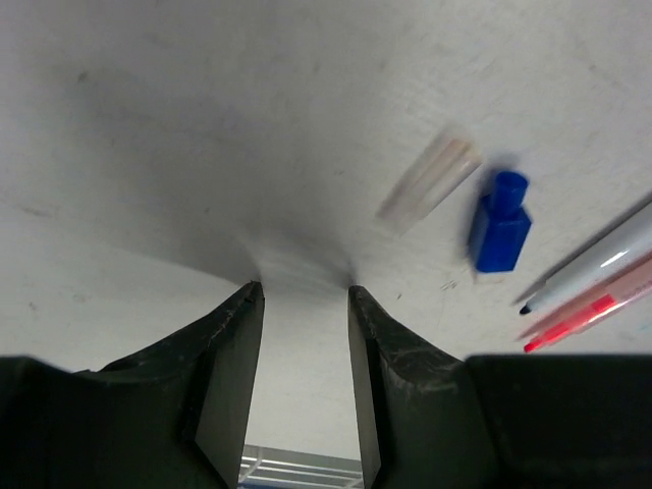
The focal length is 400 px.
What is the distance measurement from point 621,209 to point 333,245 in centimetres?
9.4

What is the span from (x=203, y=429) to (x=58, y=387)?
41mm

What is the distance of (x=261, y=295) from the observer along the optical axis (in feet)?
0.479

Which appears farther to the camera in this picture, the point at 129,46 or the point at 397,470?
the point at 129,46

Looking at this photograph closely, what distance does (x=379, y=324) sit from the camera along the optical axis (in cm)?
10.1

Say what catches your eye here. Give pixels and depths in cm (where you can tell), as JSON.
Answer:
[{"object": "pale clear cap", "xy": [430, 191]}, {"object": "blue pen cap", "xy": [499, 221], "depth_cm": 11.4}]

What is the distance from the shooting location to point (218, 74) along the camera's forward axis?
95 millimetres

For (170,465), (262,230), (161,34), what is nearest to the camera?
(170,465)

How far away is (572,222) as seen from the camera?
0.131 metres

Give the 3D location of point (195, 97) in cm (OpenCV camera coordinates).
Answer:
(-3.1, -3.7, 9.9)

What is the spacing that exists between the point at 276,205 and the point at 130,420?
82 mm

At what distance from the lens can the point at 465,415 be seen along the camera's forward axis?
3.8cm

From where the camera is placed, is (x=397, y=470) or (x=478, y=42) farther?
(x=478, y=42)

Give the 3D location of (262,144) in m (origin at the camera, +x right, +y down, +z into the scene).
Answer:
(-0.015, -0.028, 0.109)

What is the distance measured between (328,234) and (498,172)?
0.181 feet

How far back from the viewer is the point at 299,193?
12.1cm

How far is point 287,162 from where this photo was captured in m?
0.113

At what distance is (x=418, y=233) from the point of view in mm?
134
